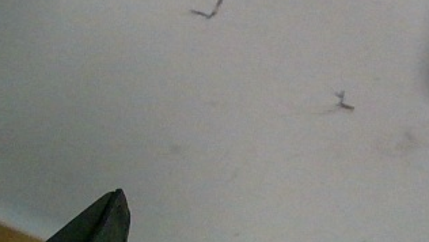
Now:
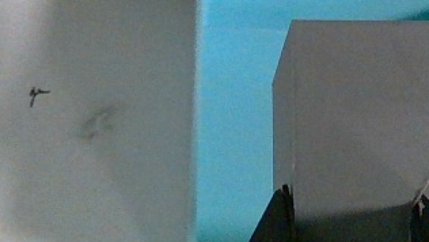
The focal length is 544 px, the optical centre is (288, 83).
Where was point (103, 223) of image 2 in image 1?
out of view
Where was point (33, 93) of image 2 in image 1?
out of view
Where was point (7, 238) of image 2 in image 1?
out of view
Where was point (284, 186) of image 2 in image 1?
on the gripper
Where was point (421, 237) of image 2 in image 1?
on the gripper
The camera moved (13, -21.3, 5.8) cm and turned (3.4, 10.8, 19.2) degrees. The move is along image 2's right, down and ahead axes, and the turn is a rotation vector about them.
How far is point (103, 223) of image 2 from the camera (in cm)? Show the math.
Match in image 1: out of view, so can't triangulate
Estimated depth ≈ 34.3 cm
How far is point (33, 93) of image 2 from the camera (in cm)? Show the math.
Match in image 1: out of view, so can't triangulate
Estimated depth ≈ 37.0 cm
